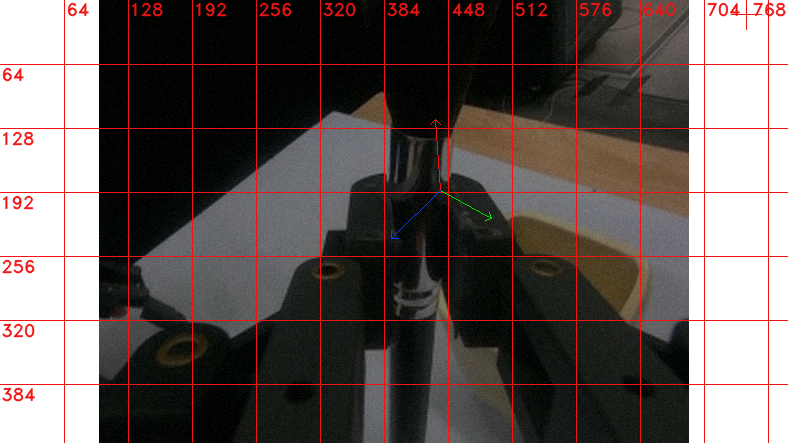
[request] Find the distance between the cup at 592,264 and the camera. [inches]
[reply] 8.6in
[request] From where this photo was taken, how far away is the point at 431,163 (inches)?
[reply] 3.5in
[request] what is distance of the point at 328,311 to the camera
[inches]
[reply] 2.5in
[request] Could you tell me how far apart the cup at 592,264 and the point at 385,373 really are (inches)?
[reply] 6.7in
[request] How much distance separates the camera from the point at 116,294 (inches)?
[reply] 12.5in
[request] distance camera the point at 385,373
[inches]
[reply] 12.1in
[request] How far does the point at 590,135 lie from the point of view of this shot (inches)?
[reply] 17.8in
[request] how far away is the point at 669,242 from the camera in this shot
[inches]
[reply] 12.4in
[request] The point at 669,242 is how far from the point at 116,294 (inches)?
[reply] 17.3in
